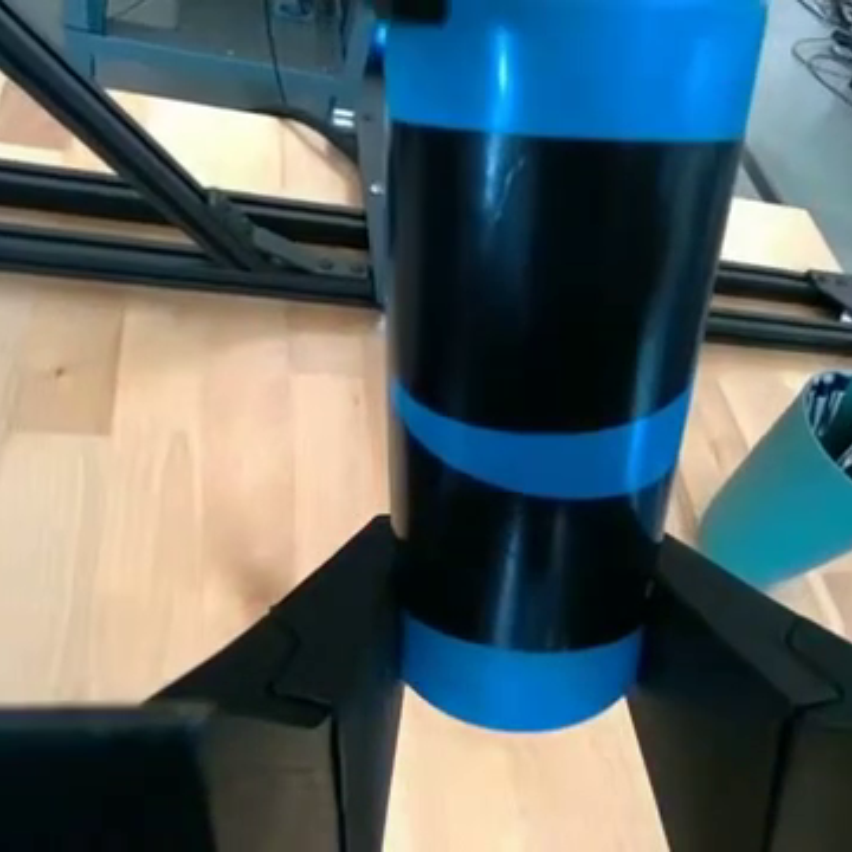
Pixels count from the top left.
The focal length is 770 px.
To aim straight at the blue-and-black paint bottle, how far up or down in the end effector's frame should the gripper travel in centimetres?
up: 3.9 centimetres
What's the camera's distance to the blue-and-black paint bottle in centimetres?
7.0 centimetres
